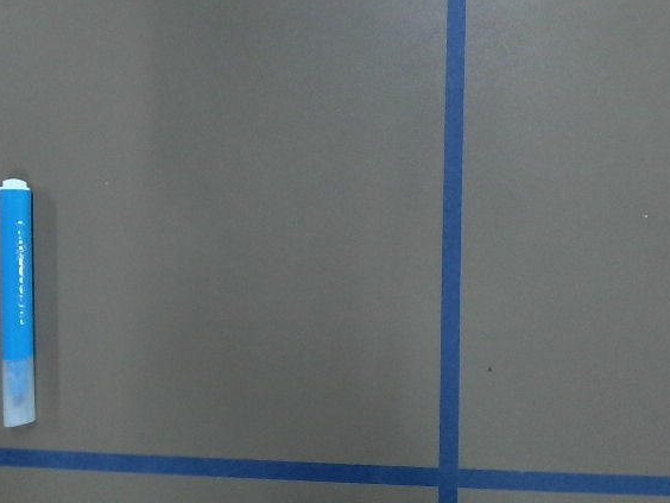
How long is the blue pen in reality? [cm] Somewhere around 13.5 centimetres.
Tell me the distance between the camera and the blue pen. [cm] The camera is 29.8 centimetres from the blue pen.
